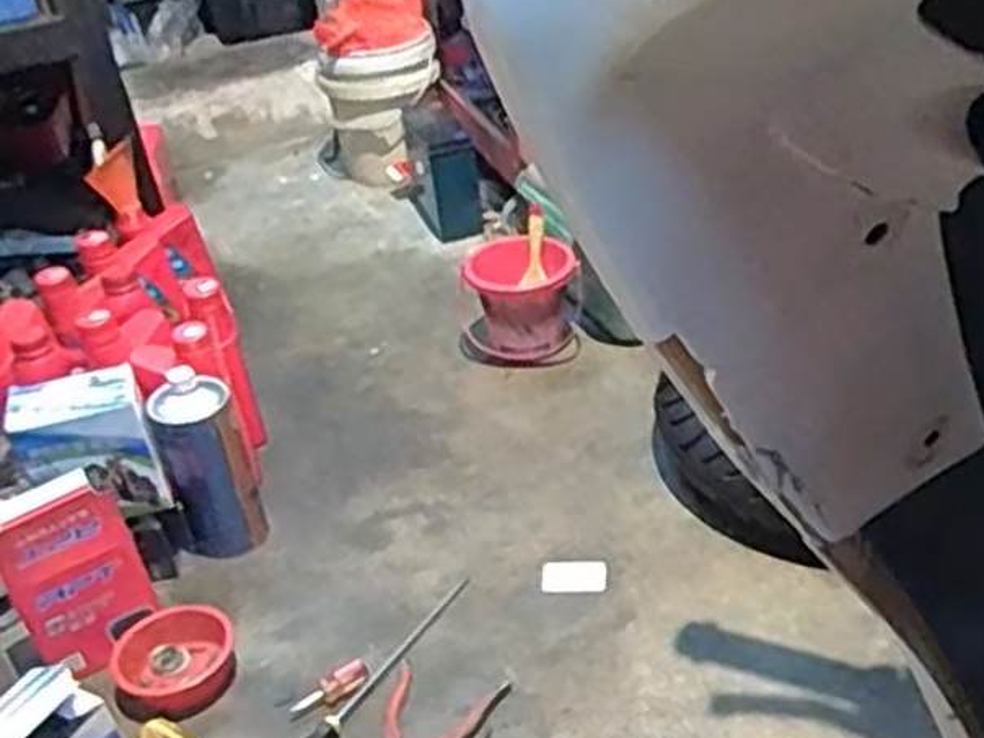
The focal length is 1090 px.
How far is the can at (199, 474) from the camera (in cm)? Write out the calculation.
Edge pixels: (174, 367), (235, 557)
Physical size ≈ 22.2 cm
Apparent size = √((235 - 174)² + (557 - 367)²) = 200 px
Distance from the camera = focal length · physical size / apparent size = 1090 · 22.2 / 200 = 121.0 cm
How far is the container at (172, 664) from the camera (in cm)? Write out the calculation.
Edge pixels: (108, 664), (237, 663)
Physical size ≈ 13.1 cm
Apparent size = √((237 - 108)² + (664 - 663)²) = 129 px
Distance from the camera = focal length · physical size / apparent size = 1090 · 13.1 / 129 = 110.7 cm
